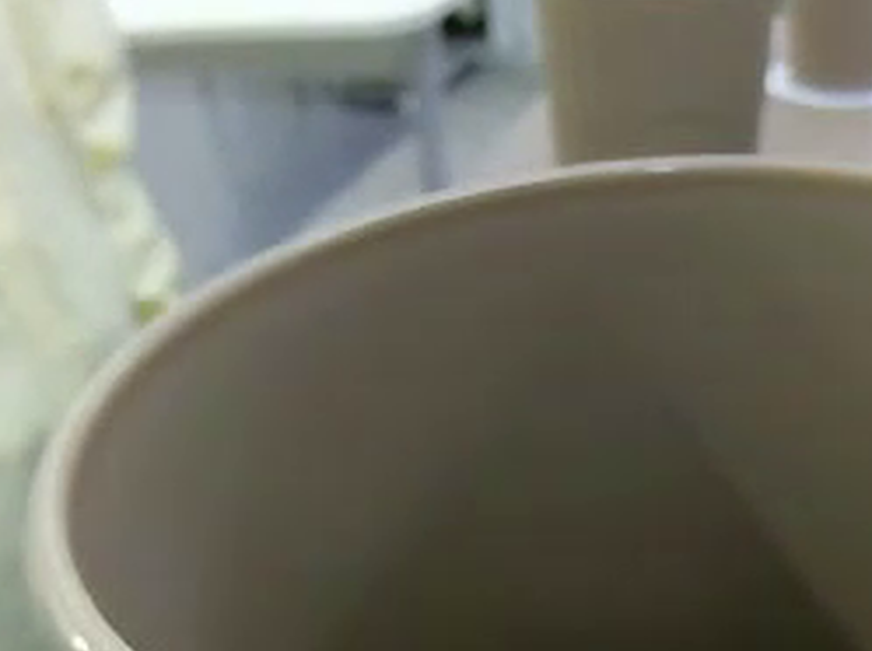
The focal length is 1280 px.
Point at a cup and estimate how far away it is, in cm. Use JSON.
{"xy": [653, 26], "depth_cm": 38.8}
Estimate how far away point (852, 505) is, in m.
0.12
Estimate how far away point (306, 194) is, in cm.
304.0
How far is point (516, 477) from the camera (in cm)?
12.1
